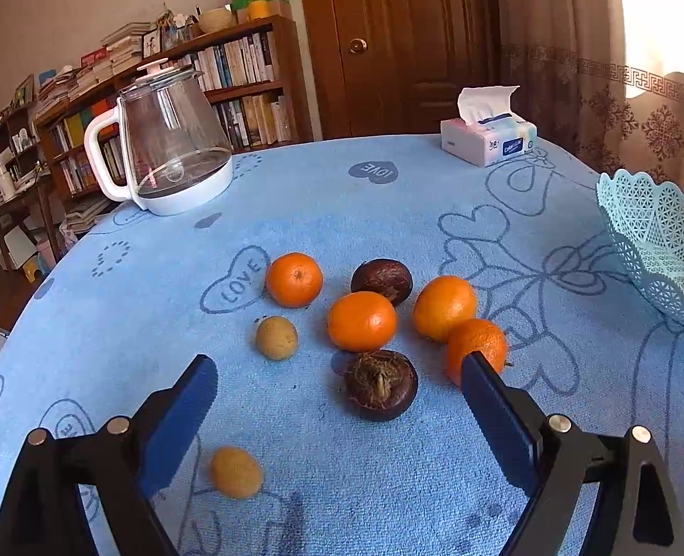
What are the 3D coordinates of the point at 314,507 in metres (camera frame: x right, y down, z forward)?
(-0.013, 0.112, 0.130)

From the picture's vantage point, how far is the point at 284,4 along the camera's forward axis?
3.109 ft

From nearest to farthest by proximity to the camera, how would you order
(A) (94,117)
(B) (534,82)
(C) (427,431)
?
(C) (427,431) → (B) (534,82) → (A) (94,117)

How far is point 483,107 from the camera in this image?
0.392 metres

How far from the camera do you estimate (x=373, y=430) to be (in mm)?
161

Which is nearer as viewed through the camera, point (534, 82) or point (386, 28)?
point (534, 82)

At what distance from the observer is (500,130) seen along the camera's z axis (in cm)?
37.4

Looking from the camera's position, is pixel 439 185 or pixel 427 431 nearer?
pixel 427 431

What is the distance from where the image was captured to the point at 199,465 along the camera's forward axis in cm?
14.7

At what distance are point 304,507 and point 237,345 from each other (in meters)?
0.120

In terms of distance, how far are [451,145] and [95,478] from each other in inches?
19.68

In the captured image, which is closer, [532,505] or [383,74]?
[532,505]

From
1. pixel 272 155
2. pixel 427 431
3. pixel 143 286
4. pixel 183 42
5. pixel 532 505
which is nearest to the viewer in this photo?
pixel 532 505

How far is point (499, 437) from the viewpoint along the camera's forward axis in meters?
0.078

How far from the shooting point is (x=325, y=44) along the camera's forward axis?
3.678ft

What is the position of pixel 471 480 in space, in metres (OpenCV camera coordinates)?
(0.064, 0.101, 0.130)

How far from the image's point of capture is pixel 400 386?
159 mm

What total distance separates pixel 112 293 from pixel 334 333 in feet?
0.767

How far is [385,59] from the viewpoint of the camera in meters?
1.137

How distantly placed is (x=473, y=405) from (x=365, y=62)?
141.7cm

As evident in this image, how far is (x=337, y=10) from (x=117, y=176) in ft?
4.563

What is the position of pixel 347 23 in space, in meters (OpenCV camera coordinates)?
(0.026, -1.054, 1.050)

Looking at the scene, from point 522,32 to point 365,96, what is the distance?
28.70 inches
